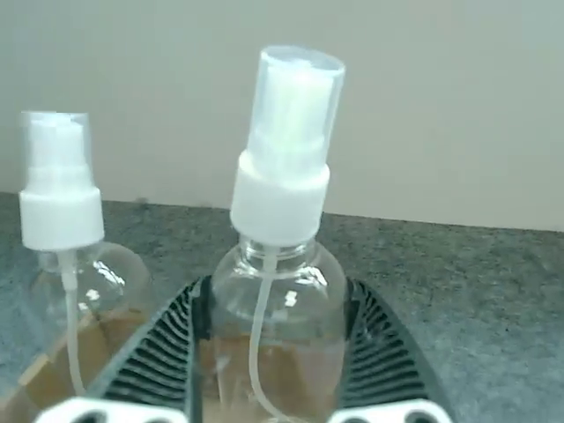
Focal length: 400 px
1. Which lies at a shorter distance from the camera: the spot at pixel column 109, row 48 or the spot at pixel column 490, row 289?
The spot at pixel column 490, row 289
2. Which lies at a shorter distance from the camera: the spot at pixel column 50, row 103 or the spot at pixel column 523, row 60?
The spot at pixel column 523, row 60
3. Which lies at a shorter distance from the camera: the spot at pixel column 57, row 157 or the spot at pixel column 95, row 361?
The spot at pixel column 57, row 157
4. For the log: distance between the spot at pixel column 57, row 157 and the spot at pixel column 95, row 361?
71 mm
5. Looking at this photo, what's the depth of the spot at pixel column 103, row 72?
305 mm
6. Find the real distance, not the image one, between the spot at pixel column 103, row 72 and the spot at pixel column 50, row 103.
64 mm
